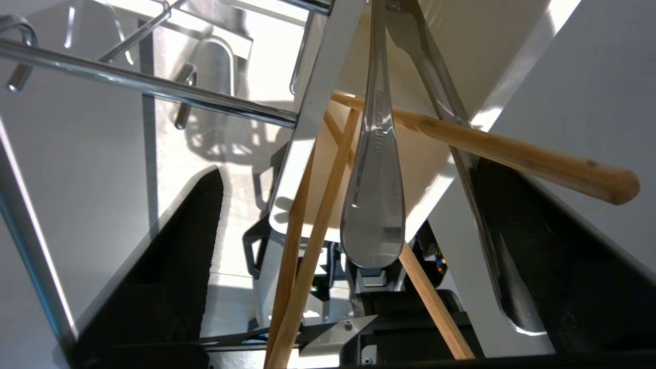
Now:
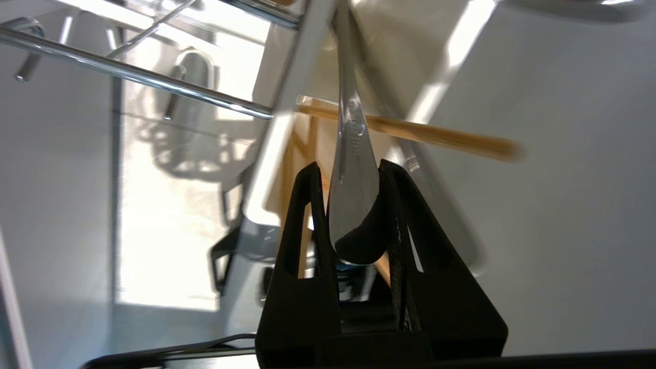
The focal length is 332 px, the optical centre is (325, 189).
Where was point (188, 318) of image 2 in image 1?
[226, 294]
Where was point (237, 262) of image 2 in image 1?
[271, 247]
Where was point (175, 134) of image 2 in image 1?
[205, 118]
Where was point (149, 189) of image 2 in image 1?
[184, 172]
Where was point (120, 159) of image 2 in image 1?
[155, 143]
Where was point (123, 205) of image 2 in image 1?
[161, 188]
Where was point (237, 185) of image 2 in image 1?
[269, 167]
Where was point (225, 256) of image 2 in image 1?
[259, 241]
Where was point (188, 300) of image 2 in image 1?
[225, 278]
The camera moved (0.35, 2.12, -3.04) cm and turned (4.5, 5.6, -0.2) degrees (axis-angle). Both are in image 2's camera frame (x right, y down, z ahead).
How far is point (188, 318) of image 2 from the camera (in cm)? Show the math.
In image 1: (226, 294)
Lens distortion: small
Corrected for the turn = (226, 294) rotated by (-4.5, -5.6, 0.2) degrees = (185, 327)
Shift in y = 327 - 318 = 9 px, too small to triangulate
Estimated depth: about 116.3 cm
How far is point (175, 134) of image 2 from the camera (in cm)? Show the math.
In image 1: (205, 118)
Lens distortion: small
Corrected for the turn = (205, 118) rotated by (-4.5, -5.6, 0.2) degrees = (169, 142)
Shift in y = 142 - 134 = 8 px, too small to triangulate
Estimated depth: about 76.2 cm
